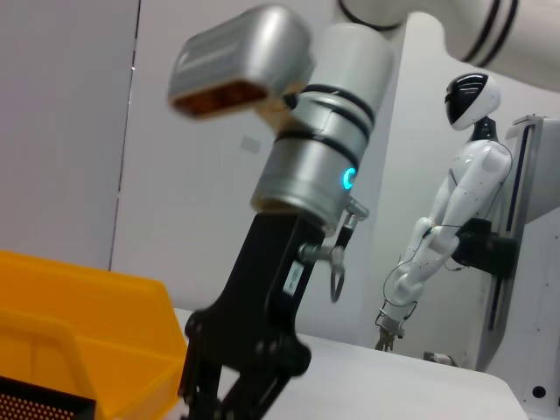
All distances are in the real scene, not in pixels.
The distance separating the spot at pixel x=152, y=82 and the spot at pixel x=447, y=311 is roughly 1.96 meters.
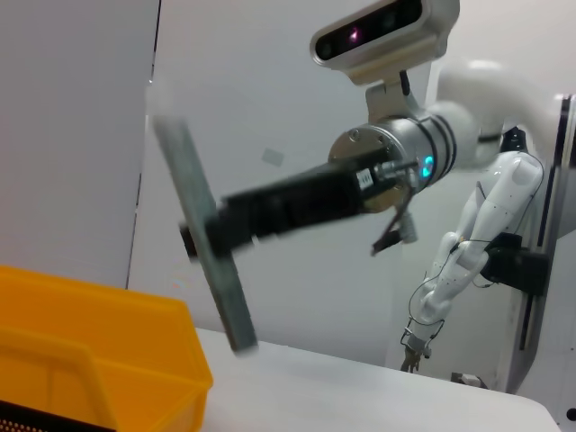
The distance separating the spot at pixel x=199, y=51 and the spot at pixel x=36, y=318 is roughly 0.47 meters.
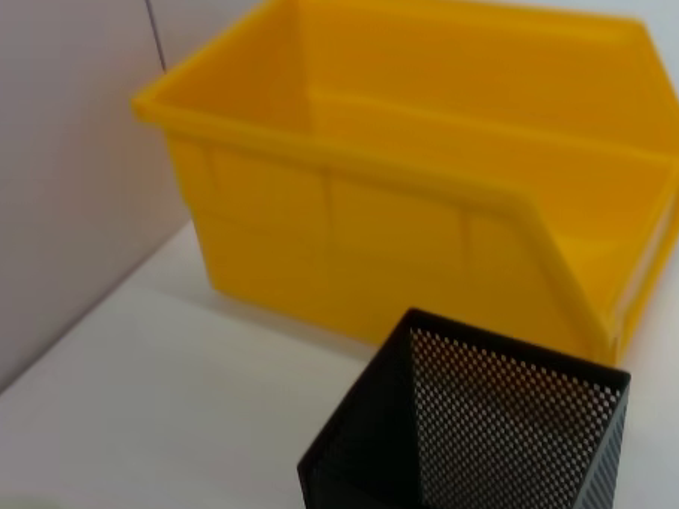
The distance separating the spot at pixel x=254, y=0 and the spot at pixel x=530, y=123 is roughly 0.20 meters.
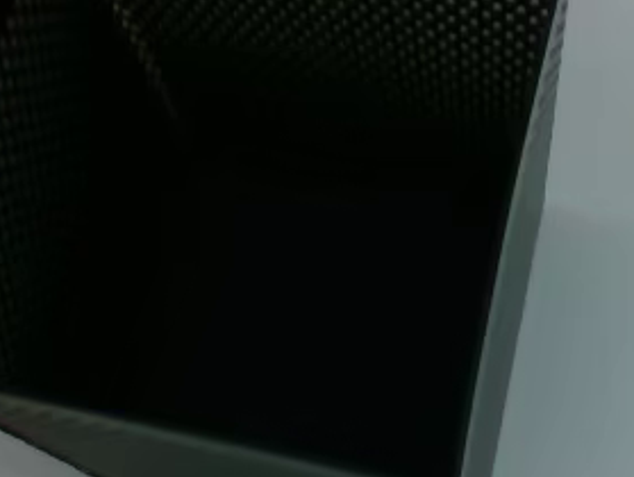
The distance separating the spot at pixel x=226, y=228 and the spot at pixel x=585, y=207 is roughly 0.07 meters.
